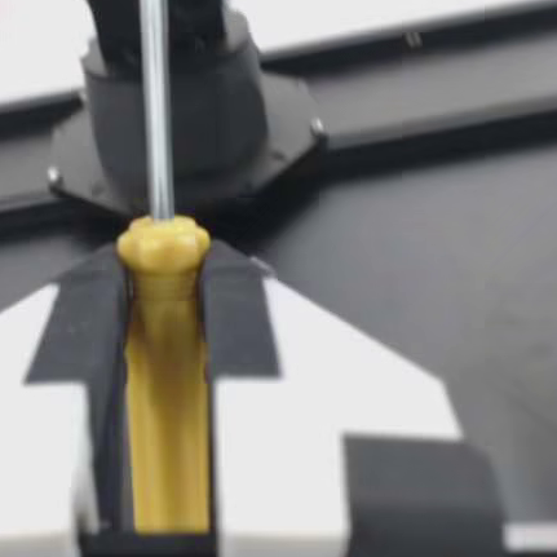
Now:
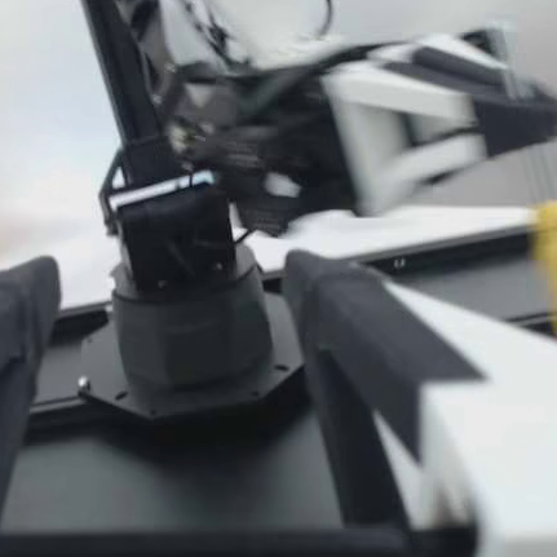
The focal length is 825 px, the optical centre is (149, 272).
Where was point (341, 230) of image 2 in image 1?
[348, 4]
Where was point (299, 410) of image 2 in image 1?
[296, 204]
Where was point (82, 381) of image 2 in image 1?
[52, 175]
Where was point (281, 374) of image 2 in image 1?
[277, 163]
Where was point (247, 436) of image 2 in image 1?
[237, 233]
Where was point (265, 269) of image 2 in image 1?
[261, 49]
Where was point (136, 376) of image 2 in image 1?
[113, 168]
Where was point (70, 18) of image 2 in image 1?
out of view
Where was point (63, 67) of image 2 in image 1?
out of view
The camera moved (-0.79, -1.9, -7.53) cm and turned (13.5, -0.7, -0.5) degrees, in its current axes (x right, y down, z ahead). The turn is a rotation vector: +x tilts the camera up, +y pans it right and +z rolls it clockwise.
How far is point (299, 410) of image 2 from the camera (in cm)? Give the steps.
Same point in image 1: (296, 204)
Lens distortion: small
Without the rotation = (296, 204) rotated by (-13.5, 0.7, 0.5) degrees = (308, 401)
Disparity in x = 308 − 299 = 9 px, too small to triangulate
Depth ≈ 63.8 cm
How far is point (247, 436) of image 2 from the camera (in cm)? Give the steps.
Same point in image 1: (237, 233)
Lens distortion: small
Without the rotation = (237, 233) rotated by (-13.5, 0.7, 0.5) degrees = (248, 430)
Disparity in y = 430 − 436 = -6 px, too small to triangulate
Depth ≈ 61.4 cm
